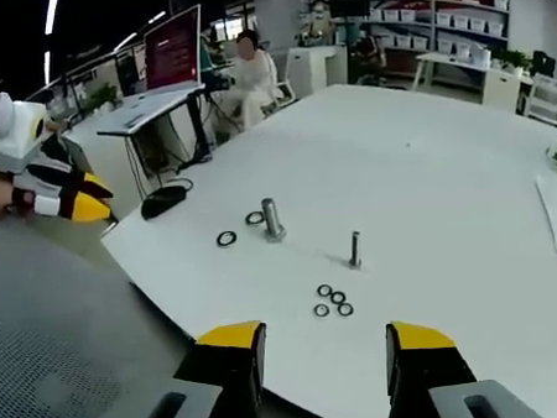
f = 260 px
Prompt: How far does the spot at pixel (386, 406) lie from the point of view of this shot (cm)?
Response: 18.6 centimetres

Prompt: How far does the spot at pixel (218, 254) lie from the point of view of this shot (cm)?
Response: 40.1 centimetres

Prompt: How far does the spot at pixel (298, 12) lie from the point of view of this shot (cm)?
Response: 441.6 centimetres

